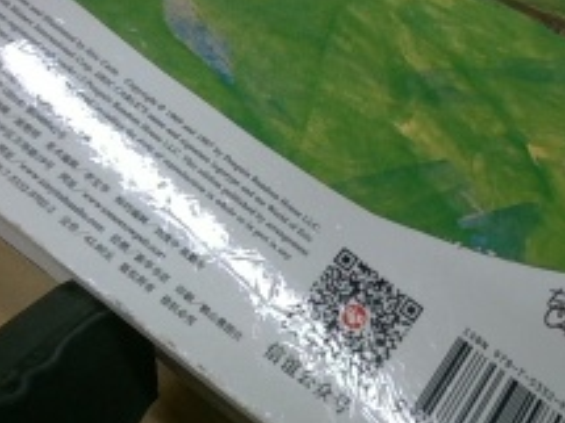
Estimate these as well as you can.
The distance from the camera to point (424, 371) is 7.1 cm.
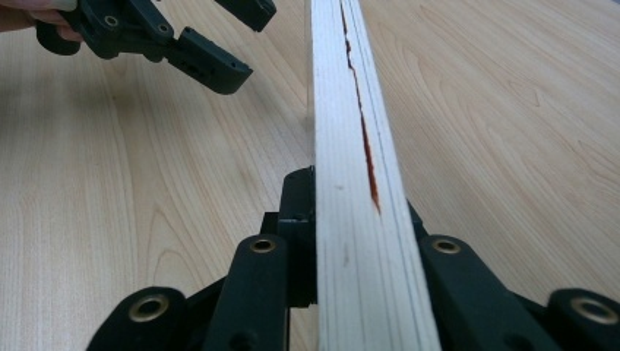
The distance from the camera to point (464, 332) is 5.4 cm.
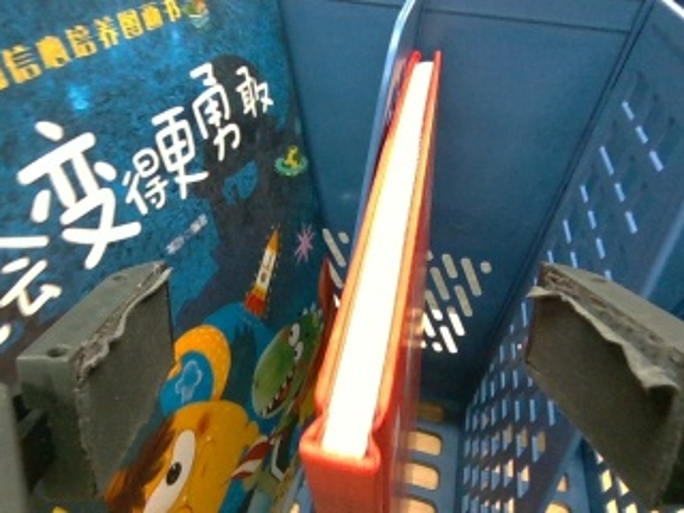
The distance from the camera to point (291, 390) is 25.8 cm.
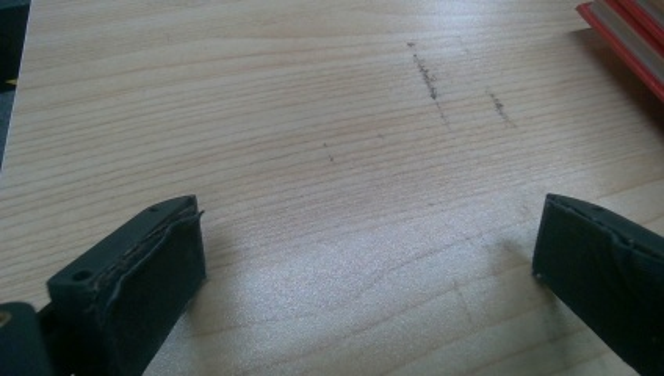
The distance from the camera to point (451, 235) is 10.1 cm.
